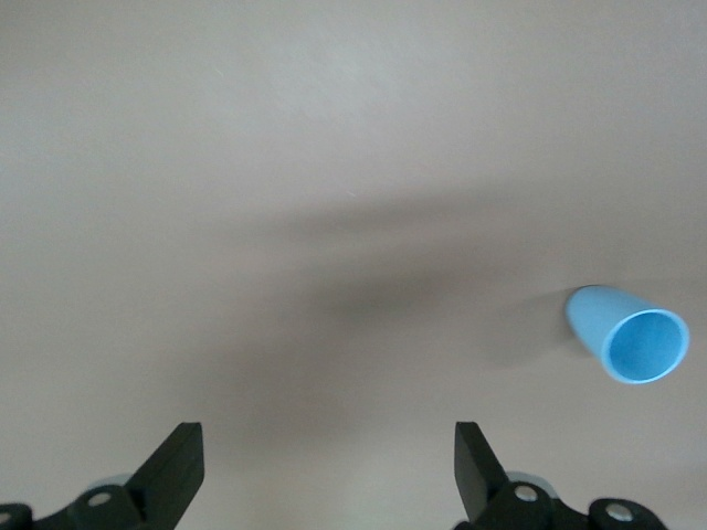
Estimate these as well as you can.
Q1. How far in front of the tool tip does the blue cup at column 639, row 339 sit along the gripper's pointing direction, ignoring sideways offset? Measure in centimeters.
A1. Roughly 30.3 centimeters.

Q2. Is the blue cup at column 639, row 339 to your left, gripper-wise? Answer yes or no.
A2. no

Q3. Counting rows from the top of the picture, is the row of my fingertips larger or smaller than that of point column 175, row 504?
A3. Smaller.

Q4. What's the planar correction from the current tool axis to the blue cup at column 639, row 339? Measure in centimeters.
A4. 32.2 centimeters to the right; 4.2 centimeters down.

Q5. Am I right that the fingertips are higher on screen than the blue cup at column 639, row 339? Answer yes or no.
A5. No.

